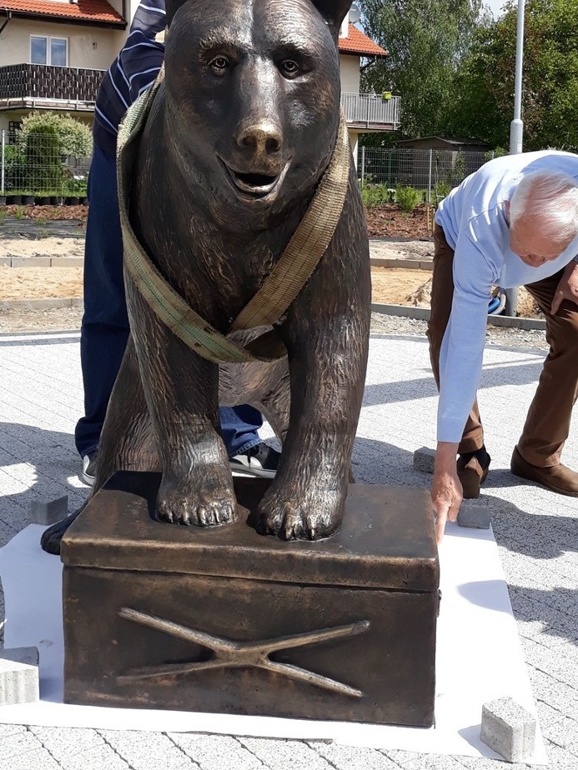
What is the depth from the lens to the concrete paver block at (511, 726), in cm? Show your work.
Opposite edges: (508, 697), (508, 762)
Actual size across the line of sight ≈ 11.4 cm
Size in the image = 762 − 697 = 65 px
Focal length ≈ 1020 px
Distance from the camera = focal length × actual size ÷ size in the image = 1020 × 11.4 ÷ 65 = 178.9 cm
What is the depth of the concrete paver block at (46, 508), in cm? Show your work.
Opposite edges: (29, 508), (68, 508)
Actual size across the line of sight ≈ 11.0 cm
Size in the image = 68 − 29 = 39 px
Distance from the camera = focal length × actual size ÷ size in the image = 1020 × 11.0 ÷ 39 = 287.7 cm
